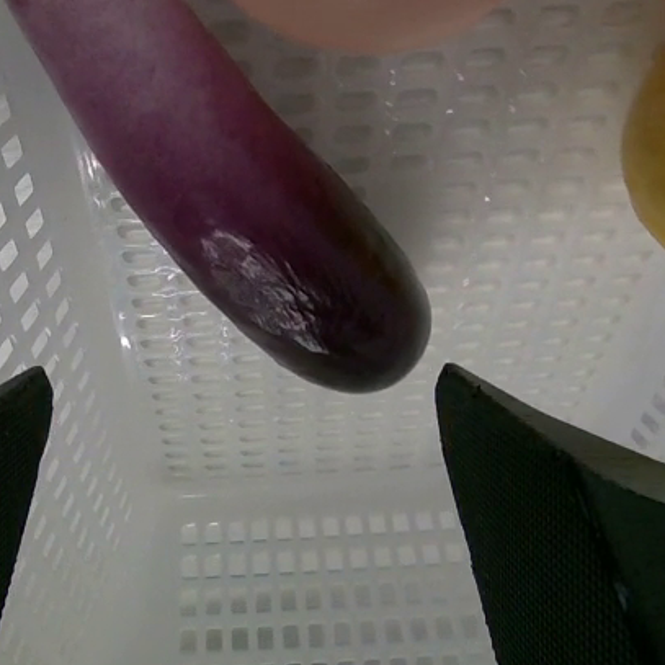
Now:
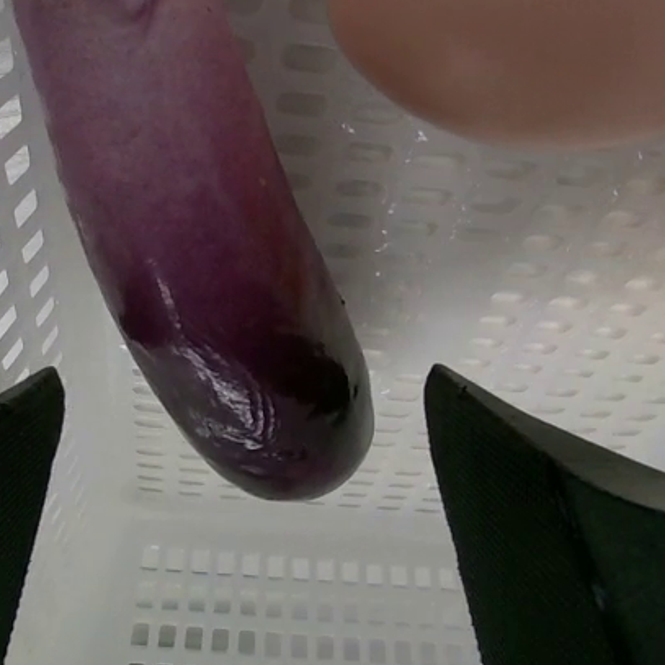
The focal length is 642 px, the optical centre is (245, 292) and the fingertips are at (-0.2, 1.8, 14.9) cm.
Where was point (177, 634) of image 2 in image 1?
[221, 605]
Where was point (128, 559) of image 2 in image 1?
[165, 543]
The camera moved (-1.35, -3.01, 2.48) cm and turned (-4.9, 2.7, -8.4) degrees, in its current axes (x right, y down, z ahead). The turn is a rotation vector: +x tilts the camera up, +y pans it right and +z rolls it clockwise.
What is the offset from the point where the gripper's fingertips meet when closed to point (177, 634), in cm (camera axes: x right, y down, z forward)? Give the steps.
Same point in image 1: (221, 605)
Lens distortion: small
With the camera's turn undone = (221, 605) rotated by (4.9, -2.7, 8.4) degrees = (152, 532)
Shift in y = 532 - 634 = -102 px
Pixels from centre = 532 - 292 = 240 px
Depth = (focal length * move down - pixels from centre * move ahead) / shift = (642 * (-3.01) - 240 * 2.48) / (-102) = (-1932.42 - 595.2) / (-102) = -2527.62 / (-102) = 24.8 cm
Right of the camera ≈ -2.6 cm
Down from the camera ≈ 13.5 cm
From the fingertips = (right, down, depth) - fingertips = (-2.6, 13.5, 24.8) - (-0.2, 1.8, 14.9) = (-2.4, 11.7, 9.9) cm
Is that point where the fingertips would close? no
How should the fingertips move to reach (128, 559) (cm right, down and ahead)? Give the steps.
Same point in image 1: (165, 543)
Lens distortion: small
With the camera's turn undone = (165, 543) rotated by (4.9, -2.7, 8.4) degrees = (106, 467)
Shift in y = 467 - 559 = -92 px
Pixels from centre = 467 - 292 = 175 px
Depth = (focal length * move down - pixels from centre * move ahead) / shift = (642 * (-3.01) - 175 * 2.48) / (-92) = (-1932.42 - 434) / (-92) = -2366.42 / (-92) = 25.7 cm
Right of the camera = (x - centre x) * depth / focal length = (128 - 245) * 25.7 / 642 = -4.7 cm
Down from the camera = (y - centre y) * depth / focal length = (559 - 292) * 25.7 / 642 = 10.7 cm
From the fingertips = (right, down, depth) - fingertips = (-4.7, 10.7, 25.7) - (-0.2, 1.8, 14.9) = (-4.5, 8.9, 10.8) cm
Is that point where the fingertips would close? no
